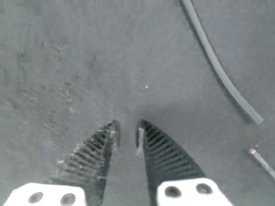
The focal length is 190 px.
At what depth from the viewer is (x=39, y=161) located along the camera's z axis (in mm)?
163

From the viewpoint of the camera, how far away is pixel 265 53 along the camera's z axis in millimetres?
133

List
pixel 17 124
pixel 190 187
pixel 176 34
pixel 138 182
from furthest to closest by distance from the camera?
pixel 138 182, pixel 17 124, pixel 176 34, pixel 190 187

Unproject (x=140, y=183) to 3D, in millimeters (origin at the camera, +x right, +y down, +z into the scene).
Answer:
(5, 75, 178)

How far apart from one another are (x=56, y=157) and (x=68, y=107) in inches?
1.92

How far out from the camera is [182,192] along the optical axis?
2.89 inches

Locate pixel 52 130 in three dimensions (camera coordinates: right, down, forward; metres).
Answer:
(-0.064, 0.024, 0.152)

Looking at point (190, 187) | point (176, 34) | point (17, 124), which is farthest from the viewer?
point (17, 124)

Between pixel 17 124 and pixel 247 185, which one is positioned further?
pixel 247 185

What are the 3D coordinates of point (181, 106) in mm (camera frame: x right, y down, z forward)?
(35, 5, 148)

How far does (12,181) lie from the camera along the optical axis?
171 mm

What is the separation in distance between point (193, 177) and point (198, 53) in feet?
0.27

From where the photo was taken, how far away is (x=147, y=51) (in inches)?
5.11

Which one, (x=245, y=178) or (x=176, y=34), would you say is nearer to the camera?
(x=176, y=34)

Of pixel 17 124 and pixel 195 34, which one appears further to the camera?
pixel 17 124

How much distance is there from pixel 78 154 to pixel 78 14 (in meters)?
0.08

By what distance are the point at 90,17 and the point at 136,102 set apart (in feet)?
0.21

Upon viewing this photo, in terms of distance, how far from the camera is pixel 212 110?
0.15 meters

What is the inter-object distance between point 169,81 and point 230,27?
0.169ft

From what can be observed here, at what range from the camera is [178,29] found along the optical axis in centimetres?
12.5

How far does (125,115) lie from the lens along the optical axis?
14.9 cm

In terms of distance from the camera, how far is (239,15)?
0.402 feet

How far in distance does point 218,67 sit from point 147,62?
5.0cm
